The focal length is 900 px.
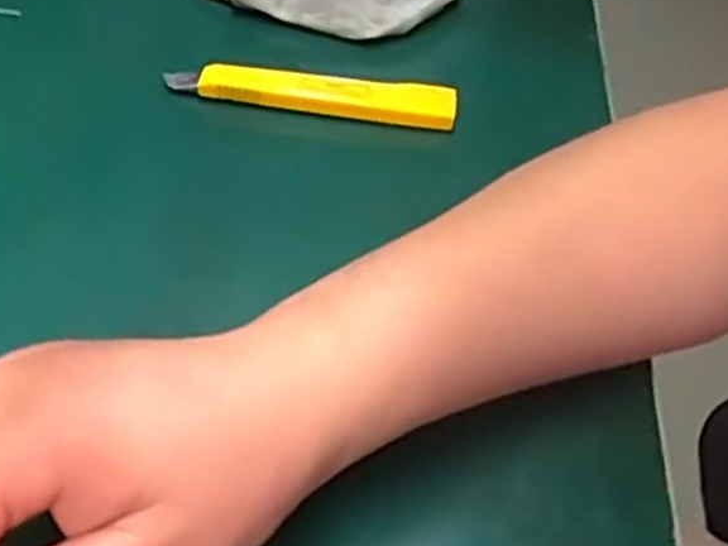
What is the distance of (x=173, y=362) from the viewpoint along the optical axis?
0.705ft

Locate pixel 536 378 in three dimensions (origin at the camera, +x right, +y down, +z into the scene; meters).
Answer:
(0.052, 0.031, 0.284)

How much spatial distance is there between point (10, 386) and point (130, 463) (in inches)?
1.27

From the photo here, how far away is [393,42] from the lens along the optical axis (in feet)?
1.422

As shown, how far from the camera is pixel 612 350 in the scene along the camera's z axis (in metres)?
0.296

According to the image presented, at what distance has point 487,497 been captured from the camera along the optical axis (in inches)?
11.25

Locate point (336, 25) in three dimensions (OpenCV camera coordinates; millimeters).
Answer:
(-14, -121, 429)

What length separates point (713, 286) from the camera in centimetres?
29.8

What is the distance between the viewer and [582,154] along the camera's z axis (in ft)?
1.050

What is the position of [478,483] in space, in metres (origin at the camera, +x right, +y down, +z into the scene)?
(0.034, 0.064, 0.288)

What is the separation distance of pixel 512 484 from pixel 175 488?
125 mm

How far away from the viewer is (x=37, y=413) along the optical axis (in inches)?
7.47

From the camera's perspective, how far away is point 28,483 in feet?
0.610

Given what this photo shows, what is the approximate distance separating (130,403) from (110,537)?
0.029 m

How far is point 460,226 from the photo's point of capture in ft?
0.949

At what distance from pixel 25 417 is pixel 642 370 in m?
0.203
